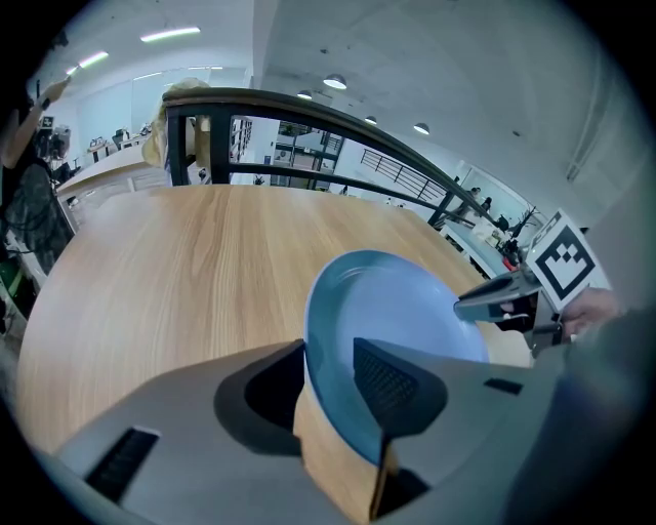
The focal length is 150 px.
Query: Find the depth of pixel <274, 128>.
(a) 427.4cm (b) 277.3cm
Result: a
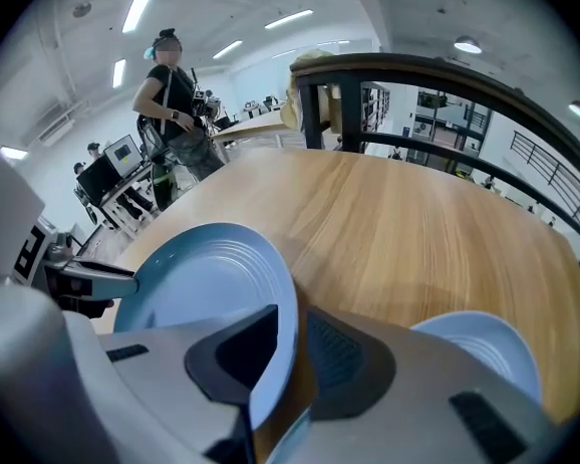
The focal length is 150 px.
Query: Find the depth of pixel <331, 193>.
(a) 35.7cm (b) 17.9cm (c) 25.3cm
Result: c
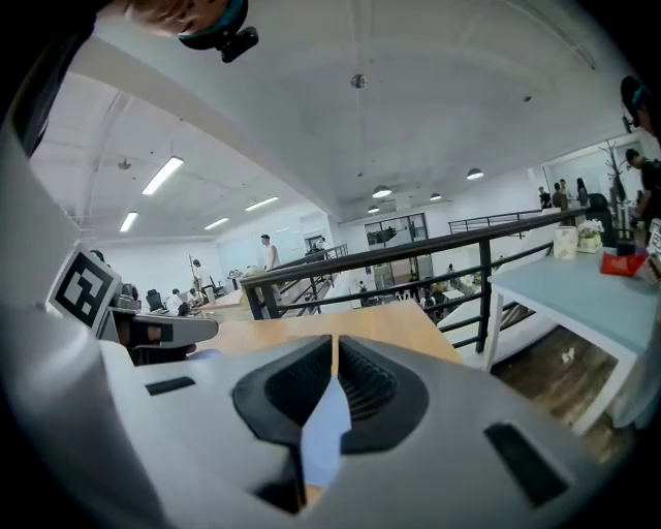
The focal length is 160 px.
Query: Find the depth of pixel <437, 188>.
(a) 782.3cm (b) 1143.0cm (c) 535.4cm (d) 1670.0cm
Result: c
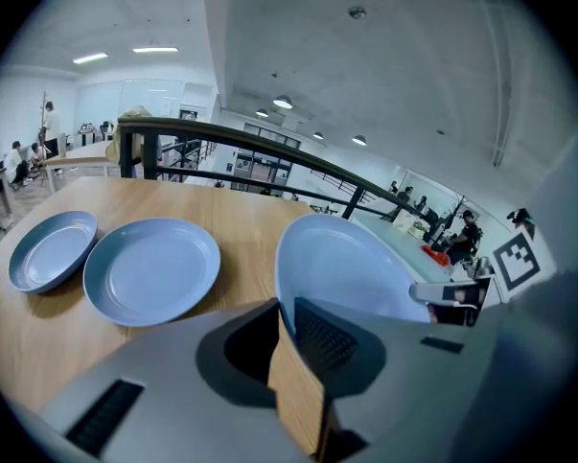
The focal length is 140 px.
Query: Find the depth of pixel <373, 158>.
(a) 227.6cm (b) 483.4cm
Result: b
